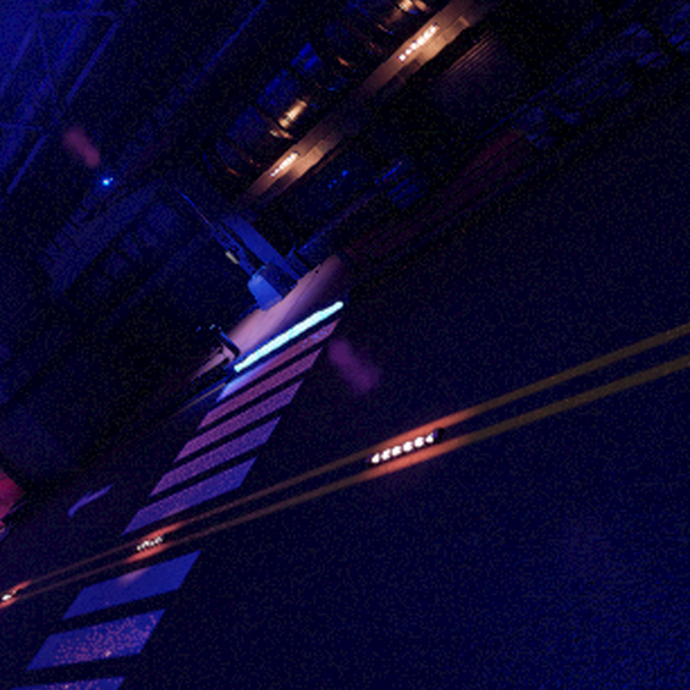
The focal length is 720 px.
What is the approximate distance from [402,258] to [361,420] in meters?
5.44

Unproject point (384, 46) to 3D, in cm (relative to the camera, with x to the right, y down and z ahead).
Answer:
(90, -731, 1722)

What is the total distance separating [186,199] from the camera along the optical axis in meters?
20.9

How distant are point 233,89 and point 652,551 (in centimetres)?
1408

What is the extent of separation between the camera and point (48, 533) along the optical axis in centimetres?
2148

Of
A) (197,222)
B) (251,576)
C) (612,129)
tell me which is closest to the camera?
(251,576)

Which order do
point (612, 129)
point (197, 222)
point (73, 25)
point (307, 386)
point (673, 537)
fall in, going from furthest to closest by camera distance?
point (197, 222), point (73, 25), point (307, 386), point (612, 129), point (673, 537)

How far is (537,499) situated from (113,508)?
529 inches

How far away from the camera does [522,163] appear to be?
1439cm

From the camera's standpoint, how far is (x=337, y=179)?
20.3m

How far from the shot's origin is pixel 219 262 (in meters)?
23.5

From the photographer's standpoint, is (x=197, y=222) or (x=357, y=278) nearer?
(x=357, y=278)

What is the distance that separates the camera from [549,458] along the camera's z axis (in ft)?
24.2

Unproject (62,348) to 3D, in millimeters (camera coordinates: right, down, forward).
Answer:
(-10889, 130, 26364)

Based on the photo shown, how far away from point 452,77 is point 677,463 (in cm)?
1318

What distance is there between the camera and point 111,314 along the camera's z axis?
86.3 ft

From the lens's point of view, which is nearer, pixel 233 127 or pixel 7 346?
pixel 233 127

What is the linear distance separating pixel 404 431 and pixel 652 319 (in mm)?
3282

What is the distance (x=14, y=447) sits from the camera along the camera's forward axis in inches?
1057

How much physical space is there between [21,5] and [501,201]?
1932 cm

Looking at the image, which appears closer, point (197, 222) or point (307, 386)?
point (307, 386)

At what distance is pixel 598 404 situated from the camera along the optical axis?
24.6 ft

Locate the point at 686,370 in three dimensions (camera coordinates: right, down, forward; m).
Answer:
(2.80, 0.14, 6.99)
